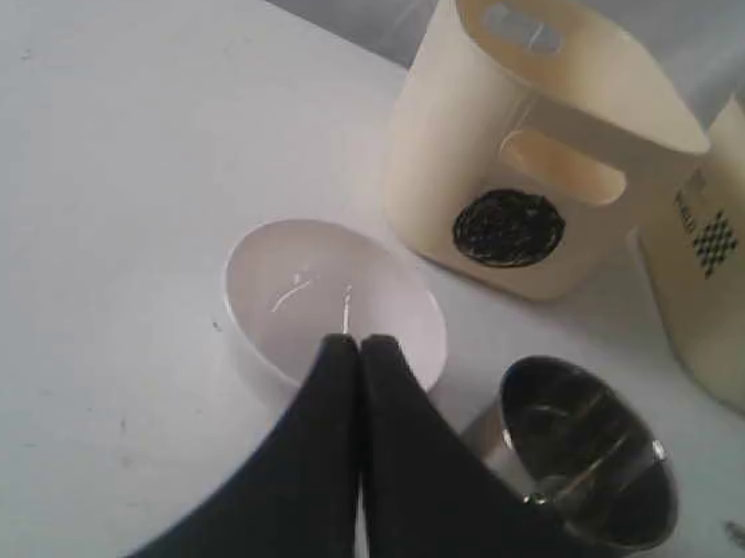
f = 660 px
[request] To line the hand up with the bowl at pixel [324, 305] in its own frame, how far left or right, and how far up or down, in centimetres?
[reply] 1.6 cm left, 10.6 cm down.
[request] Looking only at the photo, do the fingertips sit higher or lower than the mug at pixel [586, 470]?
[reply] Higher.
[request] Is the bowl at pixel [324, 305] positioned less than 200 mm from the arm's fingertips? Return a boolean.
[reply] False
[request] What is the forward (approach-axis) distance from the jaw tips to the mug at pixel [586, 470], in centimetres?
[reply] 12.5 cm.
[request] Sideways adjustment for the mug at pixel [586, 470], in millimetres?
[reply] 99 mm right.
